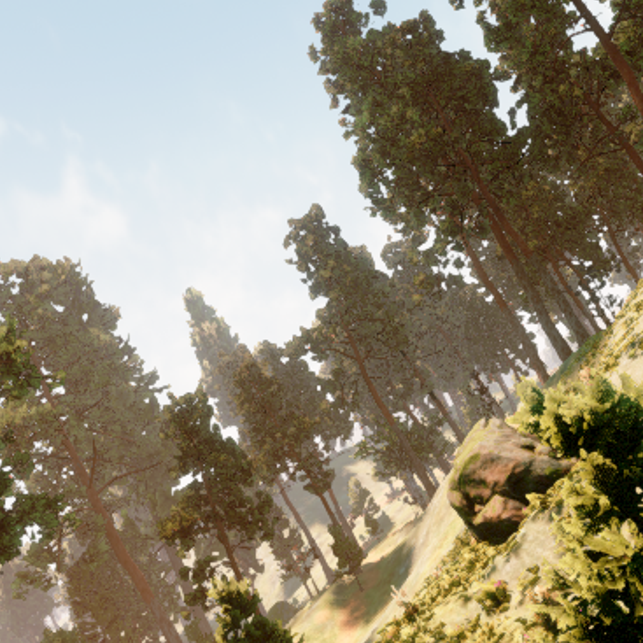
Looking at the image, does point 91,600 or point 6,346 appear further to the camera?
point 91,600

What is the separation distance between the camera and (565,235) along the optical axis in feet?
166

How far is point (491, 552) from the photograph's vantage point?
40.3 ft

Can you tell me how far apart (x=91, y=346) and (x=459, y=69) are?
184ft

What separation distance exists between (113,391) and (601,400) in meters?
70.2

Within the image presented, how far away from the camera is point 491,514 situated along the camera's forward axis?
13163 millimetres

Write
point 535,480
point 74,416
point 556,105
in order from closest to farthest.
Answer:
point 535,480
point 556,105
point 74,416

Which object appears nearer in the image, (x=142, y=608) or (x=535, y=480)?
(x=535, y=480)

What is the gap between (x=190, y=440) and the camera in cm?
4327

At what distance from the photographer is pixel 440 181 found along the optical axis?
46.1 m

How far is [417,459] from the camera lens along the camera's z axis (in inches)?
2279

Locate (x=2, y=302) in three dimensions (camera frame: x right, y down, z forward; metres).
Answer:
(-37.84, -2.14, 70.21)

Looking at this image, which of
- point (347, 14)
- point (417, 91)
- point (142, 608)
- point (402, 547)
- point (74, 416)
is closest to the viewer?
point (417, 91)

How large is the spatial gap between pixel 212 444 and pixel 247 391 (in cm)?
1414

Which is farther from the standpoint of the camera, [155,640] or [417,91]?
[155,640]

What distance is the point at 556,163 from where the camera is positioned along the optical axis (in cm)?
4458

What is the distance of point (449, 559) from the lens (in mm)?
32942

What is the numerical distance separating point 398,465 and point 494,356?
22331 mm

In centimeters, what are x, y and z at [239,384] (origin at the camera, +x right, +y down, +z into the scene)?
(-837, 669, 5905)

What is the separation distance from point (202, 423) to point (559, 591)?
38353 millimetres

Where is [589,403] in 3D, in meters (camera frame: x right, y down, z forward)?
(1.43, 0.44, 2.86)

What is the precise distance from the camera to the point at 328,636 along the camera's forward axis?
148 feet

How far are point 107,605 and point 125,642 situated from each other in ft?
15.0
